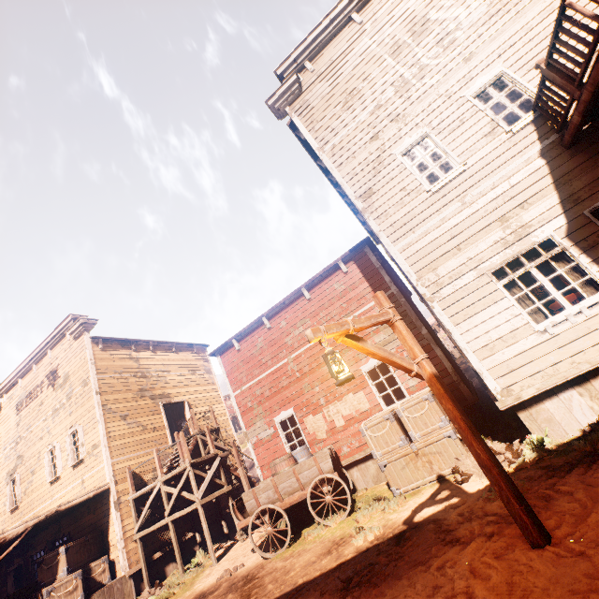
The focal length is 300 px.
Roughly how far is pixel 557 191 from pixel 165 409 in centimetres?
2491

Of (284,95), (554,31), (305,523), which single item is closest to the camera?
(554,31)

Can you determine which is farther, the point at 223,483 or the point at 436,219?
the point at 223,483

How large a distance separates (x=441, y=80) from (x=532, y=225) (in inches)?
180

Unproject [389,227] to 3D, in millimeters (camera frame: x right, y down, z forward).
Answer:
(2332, -1849, 7734)

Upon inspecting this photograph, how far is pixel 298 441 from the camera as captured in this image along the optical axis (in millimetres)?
11367

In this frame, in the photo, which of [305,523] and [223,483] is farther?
[223,483]

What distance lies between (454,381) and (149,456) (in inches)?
548

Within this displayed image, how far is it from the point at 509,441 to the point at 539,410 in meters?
1.40

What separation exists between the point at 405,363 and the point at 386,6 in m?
11.0

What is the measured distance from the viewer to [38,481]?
49.0 ft

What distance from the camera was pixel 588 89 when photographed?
195 inches

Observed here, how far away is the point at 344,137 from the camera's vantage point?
29.1ft

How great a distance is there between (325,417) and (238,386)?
4.08 meters

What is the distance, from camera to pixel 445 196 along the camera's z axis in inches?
284

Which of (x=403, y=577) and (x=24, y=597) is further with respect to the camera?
(x=24, y=597)

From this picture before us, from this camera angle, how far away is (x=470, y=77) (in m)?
7.44

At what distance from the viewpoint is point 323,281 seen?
11641 mm

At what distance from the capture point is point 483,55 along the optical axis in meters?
7.38

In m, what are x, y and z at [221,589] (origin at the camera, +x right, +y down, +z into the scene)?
(-1.92, 7.11, 7.36)

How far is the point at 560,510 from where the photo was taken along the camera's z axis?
368 centimetres

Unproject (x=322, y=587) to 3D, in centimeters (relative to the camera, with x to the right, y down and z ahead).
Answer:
(37, 468, 487)

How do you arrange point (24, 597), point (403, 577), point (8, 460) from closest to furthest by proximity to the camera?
point (403, 577) → point (24, 597) → point (8, 460)
